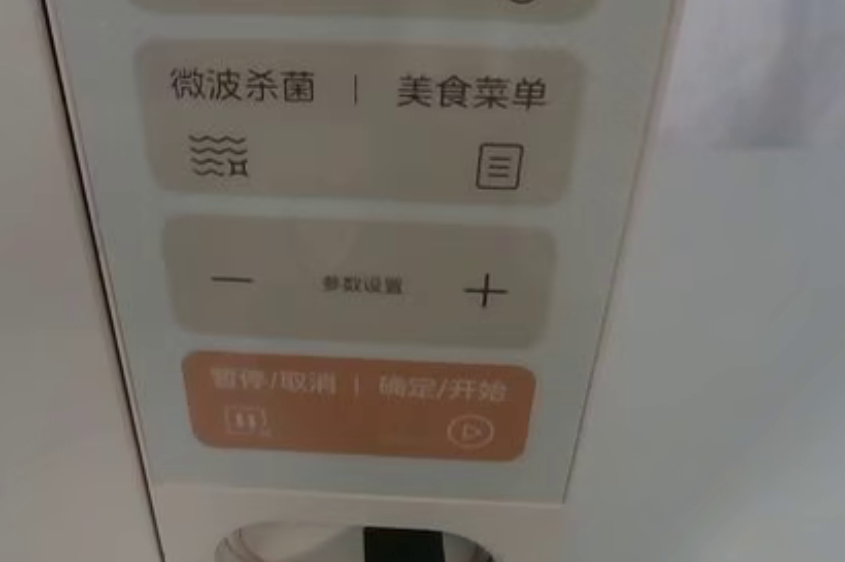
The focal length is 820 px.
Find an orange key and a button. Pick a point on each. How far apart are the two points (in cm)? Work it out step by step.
Orange key: at (357, 404), depth ≈ 13.8 cm
Button: at (291, 554), depth ≈ 16.9 cm
Offset across the image ≈ 3.9 cm
Depth offset = 16.9 - 13.8 = 3.1 cm
Total distance = √(offset across the image² + depth offset²) = √(3.9² + 3.1²) = 5.0 cm
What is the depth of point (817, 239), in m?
0.344
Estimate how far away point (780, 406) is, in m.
0.263
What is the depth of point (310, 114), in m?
0.108
